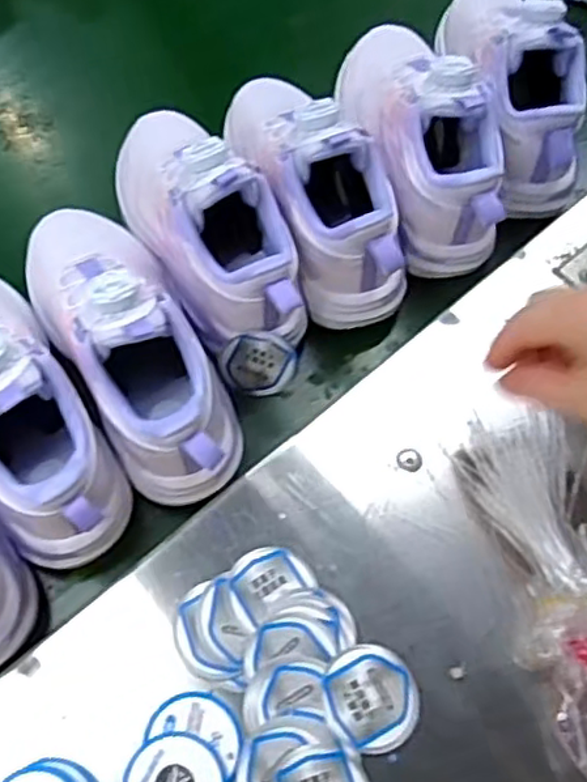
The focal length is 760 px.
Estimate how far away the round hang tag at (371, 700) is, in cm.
38.7
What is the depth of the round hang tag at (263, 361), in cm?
49.5
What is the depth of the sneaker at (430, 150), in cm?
53.1
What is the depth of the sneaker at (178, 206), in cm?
49.5
